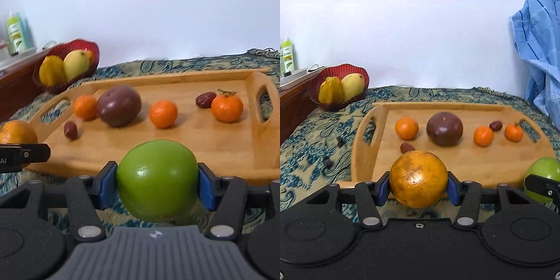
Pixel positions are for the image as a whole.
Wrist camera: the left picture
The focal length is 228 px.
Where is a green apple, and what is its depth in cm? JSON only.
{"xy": [157, 179], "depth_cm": 11.1}
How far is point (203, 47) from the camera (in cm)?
70.1
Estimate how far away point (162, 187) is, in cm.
11.0
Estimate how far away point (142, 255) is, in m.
0.048
